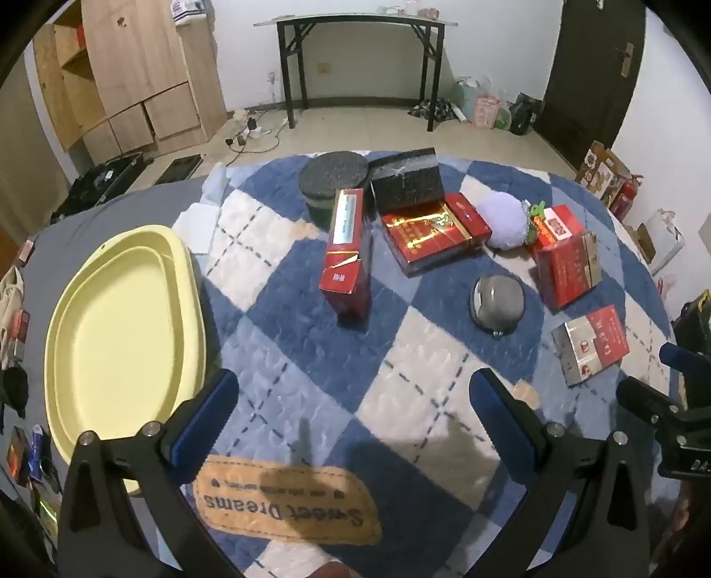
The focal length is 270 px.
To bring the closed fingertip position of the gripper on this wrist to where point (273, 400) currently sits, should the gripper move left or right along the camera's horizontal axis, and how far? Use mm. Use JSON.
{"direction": "left", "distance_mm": 57}

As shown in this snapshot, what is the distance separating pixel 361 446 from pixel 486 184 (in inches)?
11.89

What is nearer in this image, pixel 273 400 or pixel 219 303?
pixel 273 400

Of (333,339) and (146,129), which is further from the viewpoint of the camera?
(146,129)

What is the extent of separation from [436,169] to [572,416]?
243mm

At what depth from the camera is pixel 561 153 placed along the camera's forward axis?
1.332 meters

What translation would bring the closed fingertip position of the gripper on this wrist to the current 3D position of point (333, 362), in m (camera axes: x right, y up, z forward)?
(-0.013, -0.016, 0.065)

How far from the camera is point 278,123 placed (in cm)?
135.0

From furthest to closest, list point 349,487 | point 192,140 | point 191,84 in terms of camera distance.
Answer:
point 192,140, point 191,84, point 349,487

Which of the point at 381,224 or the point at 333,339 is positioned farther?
the point at 381,224

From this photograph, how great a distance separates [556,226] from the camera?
220 mm

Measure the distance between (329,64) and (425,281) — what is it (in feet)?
5.820

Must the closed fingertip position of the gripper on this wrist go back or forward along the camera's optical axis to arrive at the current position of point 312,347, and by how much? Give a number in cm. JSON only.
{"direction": "forward", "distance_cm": 7.2}

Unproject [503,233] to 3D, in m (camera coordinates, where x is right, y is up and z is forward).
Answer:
(0.136, 0.054, 0.216)

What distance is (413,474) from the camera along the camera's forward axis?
154 millimetres

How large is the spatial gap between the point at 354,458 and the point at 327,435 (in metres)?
0.024

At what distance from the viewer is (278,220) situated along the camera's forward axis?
0.872 ft

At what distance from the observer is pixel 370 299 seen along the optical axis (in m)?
0.217

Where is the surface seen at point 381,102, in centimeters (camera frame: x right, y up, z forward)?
(19.5, 126.2, 150.0)

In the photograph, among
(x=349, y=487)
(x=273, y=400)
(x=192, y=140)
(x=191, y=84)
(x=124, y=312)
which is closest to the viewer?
(x=349, y=487)

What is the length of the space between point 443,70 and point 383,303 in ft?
6.232

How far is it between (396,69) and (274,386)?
6.197 ft

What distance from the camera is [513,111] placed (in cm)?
133.2

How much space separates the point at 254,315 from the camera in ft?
0.714

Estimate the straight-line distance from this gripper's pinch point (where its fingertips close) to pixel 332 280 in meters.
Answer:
0.060

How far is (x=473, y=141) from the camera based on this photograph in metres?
1.286

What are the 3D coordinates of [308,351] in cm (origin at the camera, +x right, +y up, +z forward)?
(-3.3, -4.3, 20.1)
